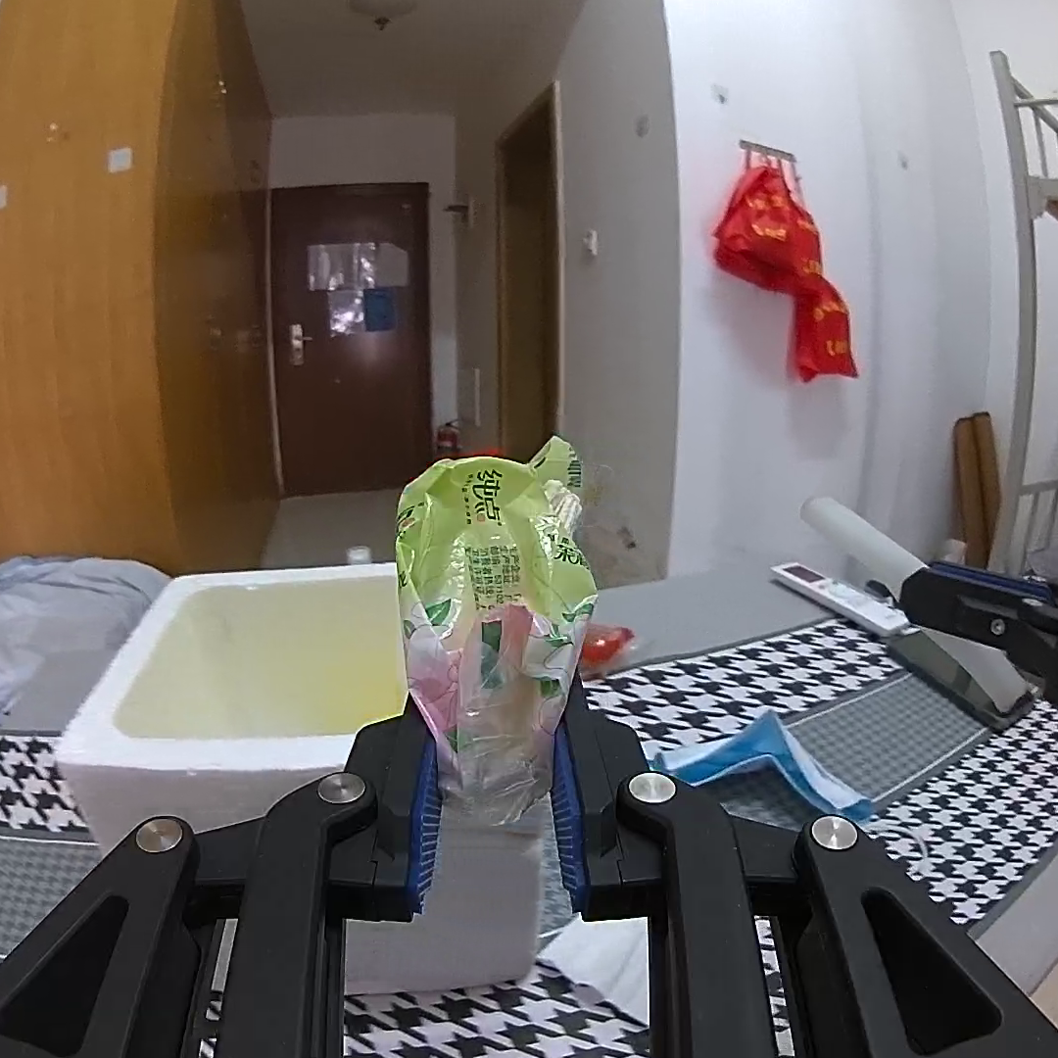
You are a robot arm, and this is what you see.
- How far is the box at <255, 721> from me, looking through this camera? Answer in a sentence.
- The box at <255, 721> sits about 13.2 inches away.
- Planning a pinch grasp on the green pack at <494, 607>: how wide is it? Answer in a sentence.
- That'd be about 1.3 inches.
